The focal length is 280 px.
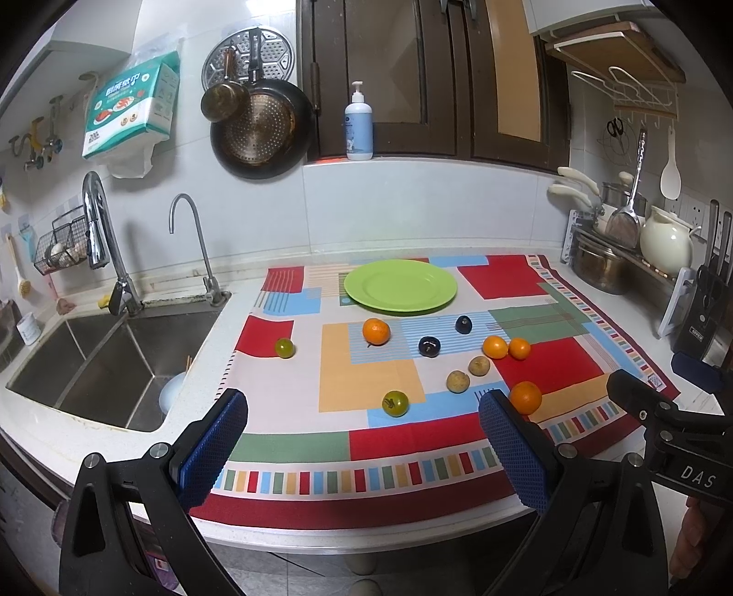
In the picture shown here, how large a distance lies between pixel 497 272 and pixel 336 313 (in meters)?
0.392

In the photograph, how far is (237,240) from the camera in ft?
1.970

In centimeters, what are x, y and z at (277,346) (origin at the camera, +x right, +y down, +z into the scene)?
(-12.0, 5.0, 37.9)

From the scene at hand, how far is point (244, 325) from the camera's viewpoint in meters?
0.438

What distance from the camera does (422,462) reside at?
0.245m

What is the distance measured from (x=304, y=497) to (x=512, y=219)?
725mm

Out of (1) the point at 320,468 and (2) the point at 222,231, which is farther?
(2) the point at 222,231

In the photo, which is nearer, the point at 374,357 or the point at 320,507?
the point at 320,507

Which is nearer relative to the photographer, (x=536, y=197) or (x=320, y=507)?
(x=320, y=507)

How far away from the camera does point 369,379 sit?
35.0 cm

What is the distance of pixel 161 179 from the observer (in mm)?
488

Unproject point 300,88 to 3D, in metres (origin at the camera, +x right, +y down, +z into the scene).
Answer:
(-0.133, -0.470, 0.447)

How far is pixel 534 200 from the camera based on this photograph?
598 mm

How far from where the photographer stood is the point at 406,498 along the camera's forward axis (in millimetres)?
213

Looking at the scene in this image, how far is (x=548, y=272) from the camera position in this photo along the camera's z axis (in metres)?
0.608

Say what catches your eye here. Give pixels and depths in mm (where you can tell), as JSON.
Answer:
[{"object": "green plate", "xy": [401, 286], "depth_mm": 551}, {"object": "patchwork cloth", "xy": [518, 278], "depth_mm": 584}, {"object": "steel sink", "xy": [91, 361]}, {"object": "soap bottle", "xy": [359, 124], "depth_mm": 494}]

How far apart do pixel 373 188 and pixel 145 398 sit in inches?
30.53

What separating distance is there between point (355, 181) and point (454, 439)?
518 mm
